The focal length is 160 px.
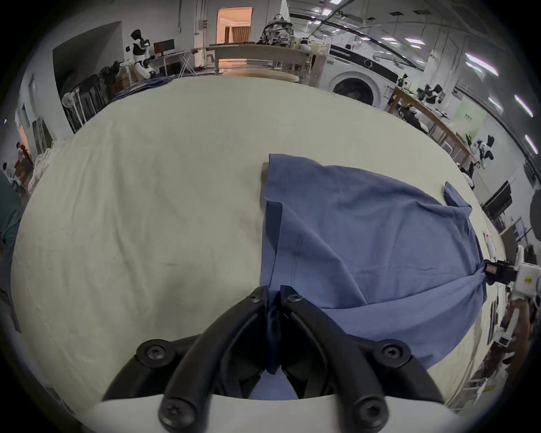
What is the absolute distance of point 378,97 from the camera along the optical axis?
2.709ft

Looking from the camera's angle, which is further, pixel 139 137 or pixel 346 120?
pixel 346 120

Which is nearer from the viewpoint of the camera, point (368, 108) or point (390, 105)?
point (368, 108)

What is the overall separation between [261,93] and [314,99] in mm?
173

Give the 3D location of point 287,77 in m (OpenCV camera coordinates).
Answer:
(0.149, -1.246, 1.071)

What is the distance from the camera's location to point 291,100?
14.53 inches

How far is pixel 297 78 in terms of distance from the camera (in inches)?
41.28

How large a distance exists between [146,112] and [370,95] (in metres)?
1.40

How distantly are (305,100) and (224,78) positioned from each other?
0.38 m

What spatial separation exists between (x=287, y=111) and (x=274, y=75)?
49.50 inches

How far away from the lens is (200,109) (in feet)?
0.92

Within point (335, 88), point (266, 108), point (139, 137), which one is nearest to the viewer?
point (139, 137)

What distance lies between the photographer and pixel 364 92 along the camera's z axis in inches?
33.33

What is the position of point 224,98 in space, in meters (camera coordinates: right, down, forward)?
(-0.119, -0.304, 0.327)

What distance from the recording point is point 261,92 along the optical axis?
37.9cm

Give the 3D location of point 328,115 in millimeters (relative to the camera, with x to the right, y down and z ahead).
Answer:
(150, -264, 346)

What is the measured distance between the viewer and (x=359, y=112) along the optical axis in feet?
1.42

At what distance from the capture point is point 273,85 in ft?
1.49

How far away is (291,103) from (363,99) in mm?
1071

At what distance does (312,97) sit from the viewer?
0.43 meters

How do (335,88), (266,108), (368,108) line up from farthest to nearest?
(335,88)
(368,108)
(266,108)

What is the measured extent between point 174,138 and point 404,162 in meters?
0.50

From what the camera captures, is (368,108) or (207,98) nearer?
(207,98)
